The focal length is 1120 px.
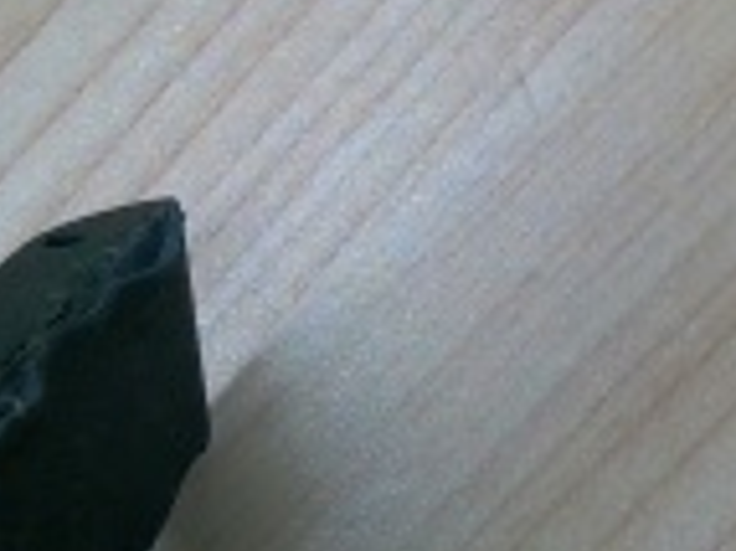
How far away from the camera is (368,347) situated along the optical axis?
106 millimetres

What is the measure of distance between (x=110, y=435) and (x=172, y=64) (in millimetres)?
54

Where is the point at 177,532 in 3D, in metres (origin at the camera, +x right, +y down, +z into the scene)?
(-0.016, 0.023, 0.101)

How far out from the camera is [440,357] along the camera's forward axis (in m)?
0.104

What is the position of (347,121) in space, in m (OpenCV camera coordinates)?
(-0.002, -0.016, 0.117)

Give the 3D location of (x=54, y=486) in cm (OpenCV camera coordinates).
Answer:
(-1.9, 1.3, 7.3)

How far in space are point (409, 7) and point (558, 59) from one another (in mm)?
17

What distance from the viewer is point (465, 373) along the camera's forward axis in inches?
4.07

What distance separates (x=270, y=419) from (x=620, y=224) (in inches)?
1.50

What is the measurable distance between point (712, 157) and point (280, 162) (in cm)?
4.4

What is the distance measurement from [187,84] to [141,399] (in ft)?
0.152

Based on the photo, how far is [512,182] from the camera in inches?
4.37

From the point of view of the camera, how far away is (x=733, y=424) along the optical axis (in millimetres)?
97

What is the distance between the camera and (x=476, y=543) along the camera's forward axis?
0.316 feet

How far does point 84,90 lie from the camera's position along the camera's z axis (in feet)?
0.402

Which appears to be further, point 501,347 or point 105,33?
point 105,33

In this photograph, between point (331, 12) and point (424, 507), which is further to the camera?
point (331, 12)

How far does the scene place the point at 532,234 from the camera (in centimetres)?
10.8

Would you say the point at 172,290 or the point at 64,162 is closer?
the point at 172,290

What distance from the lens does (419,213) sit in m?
0.111
